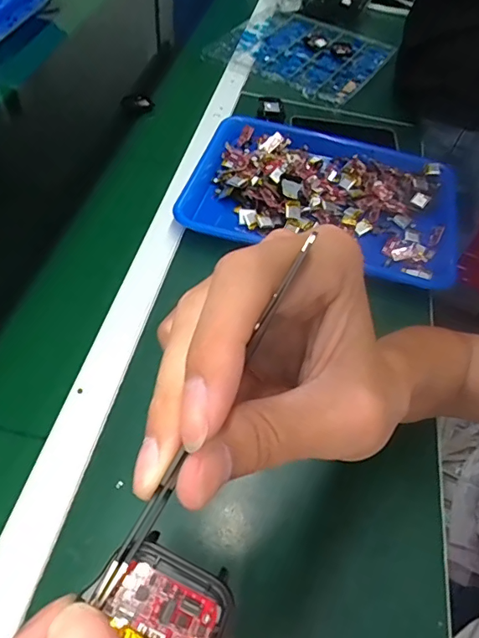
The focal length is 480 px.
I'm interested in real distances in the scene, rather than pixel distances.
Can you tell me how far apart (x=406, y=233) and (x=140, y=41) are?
1185 mm

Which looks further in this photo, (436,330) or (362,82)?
(362,82)

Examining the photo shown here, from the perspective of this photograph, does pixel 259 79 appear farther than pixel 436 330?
Yes

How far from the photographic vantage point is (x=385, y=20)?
102.9cm

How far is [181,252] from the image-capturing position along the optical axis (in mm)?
551

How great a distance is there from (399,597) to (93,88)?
4.394 feet

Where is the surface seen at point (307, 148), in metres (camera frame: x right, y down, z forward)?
(0.097, -0.242, 0.683)

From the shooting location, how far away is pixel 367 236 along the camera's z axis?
0.580 metres

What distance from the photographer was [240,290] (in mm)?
134

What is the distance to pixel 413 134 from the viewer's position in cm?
76.2

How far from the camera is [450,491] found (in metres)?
0.907

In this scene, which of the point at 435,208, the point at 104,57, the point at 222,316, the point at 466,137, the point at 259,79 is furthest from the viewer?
the point at 104,57

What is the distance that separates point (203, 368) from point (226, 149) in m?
0.574

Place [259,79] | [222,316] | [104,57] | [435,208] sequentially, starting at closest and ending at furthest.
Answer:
[222,316] < [435,208] < [259,79] < [104,57]

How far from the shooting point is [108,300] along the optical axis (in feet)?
1.744

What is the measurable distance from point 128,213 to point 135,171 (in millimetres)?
84

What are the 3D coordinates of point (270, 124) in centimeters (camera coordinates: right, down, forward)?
(4.3, -27.7, 68.6)

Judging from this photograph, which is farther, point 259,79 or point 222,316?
point 259,79

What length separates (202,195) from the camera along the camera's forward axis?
0.606 metres

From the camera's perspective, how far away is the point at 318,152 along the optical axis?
0.683 m

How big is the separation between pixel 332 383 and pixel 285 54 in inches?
34.03

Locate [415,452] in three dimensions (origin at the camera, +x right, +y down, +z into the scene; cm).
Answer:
(15.0, 11.4, 41.1)

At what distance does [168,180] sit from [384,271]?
0.999ft
